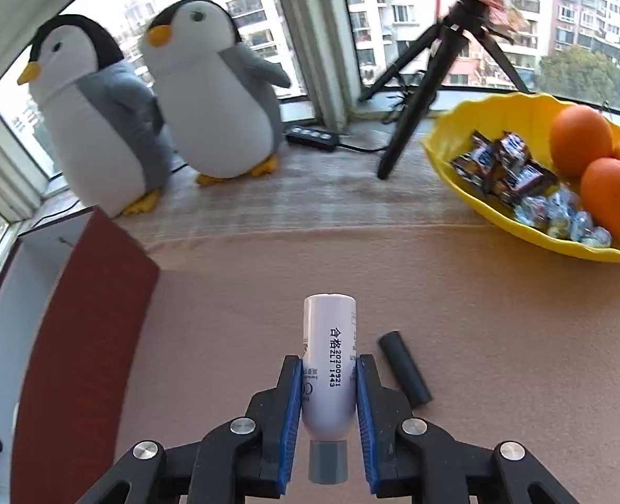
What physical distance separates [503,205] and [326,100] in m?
0.218

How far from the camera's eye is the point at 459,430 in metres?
0.161

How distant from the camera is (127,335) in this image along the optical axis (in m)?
0.248

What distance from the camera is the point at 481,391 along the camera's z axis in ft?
0.560

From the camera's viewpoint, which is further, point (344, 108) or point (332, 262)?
point (344, 108)

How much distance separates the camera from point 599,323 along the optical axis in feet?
0.542

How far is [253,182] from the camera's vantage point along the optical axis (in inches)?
13.72

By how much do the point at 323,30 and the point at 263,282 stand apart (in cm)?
25.6

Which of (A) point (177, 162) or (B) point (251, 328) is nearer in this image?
(B) point (251, 328)

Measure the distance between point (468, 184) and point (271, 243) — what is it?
0.176 m

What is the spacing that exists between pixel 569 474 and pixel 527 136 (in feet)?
1.044

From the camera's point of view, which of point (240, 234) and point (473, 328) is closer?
point (473, 328)

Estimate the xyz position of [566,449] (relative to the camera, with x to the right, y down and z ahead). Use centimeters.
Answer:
(16.4, 12.3, 12.7)

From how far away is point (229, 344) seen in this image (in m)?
0.237

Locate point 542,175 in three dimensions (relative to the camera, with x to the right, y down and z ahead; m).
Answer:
(0.209, -0.076, 0.233)

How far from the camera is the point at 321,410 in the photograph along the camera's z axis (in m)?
0.099

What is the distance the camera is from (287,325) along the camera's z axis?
235mm
